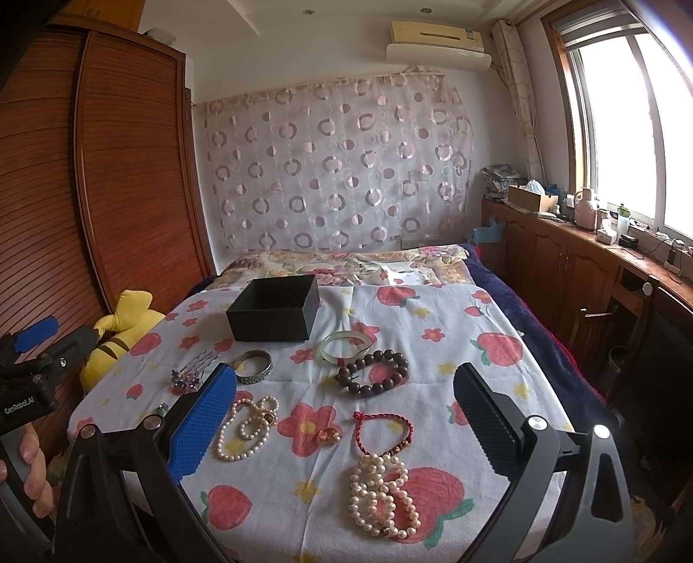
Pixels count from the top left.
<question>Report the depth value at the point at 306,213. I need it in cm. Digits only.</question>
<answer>217.6</answer>
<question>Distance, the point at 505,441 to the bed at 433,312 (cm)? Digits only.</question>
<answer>39.1</answer>
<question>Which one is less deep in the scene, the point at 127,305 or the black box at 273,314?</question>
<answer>black box at 273,314</answer>
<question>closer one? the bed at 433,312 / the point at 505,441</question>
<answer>point at 505,441</answer>
